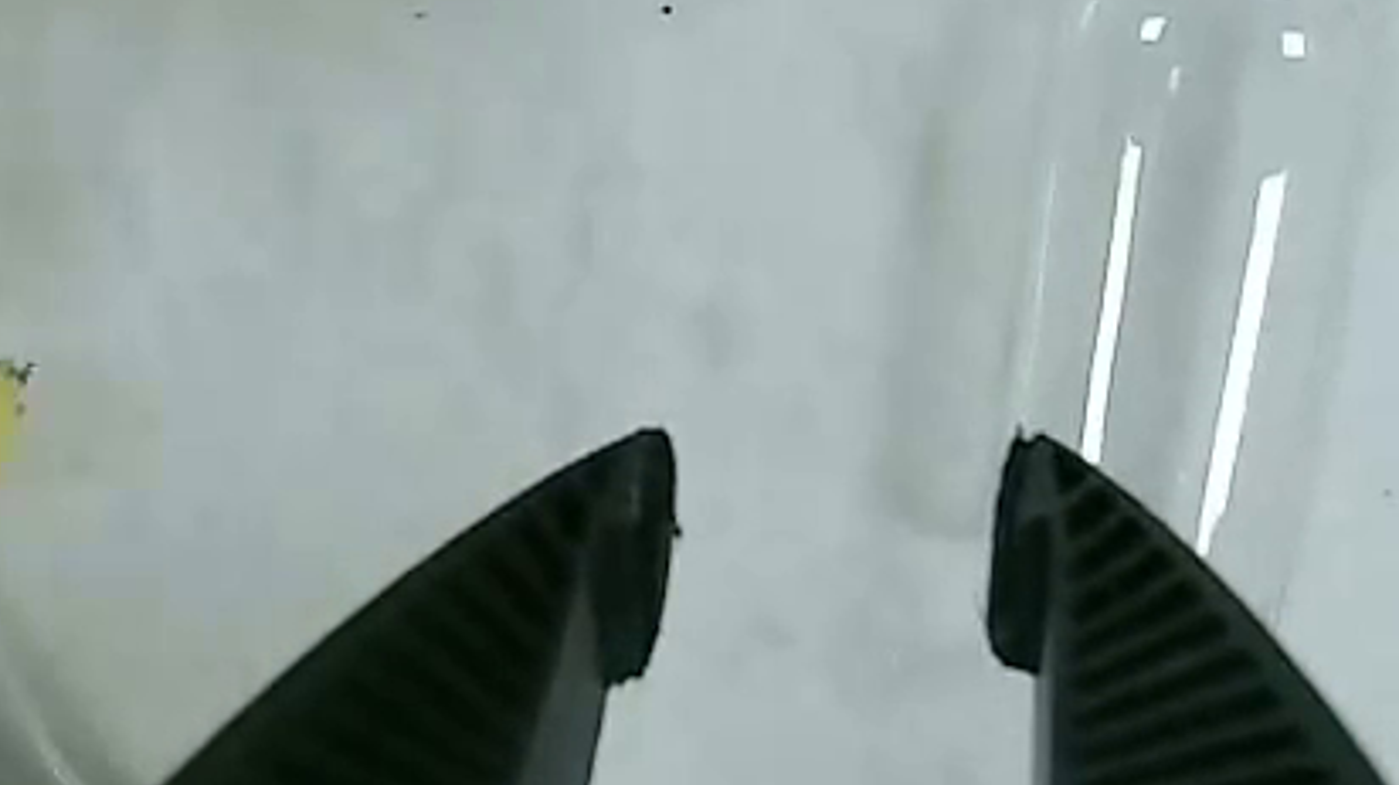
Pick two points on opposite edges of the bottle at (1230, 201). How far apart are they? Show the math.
Physical size ~ 4.7 cm
Edges: (1043, 168), (1357, 224)
Size in pixels = sqrt((1357 - 1043)**2 + (224 - 168)**2) = 319 px
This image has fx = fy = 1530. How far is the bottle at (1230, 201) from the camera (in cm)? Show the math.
Depth = focal length * physical size / size in pixels = 1530 * 4.7 / 319 = 22.5 cm
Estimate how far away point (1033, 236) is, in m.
0.218
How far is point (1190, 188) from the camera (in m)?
0.217
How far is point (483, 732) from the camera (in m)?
0.101
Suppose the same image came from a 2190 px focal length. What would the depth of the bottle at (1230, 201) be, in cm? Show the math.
Depth = focal length * physical size / size in pixels = 2190 * 4.7 / 319 = 32.3 cm
